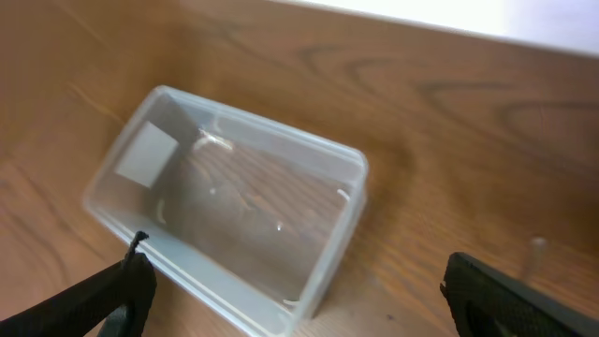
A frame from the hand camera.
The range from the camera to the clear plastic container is 40.1 centimeters.
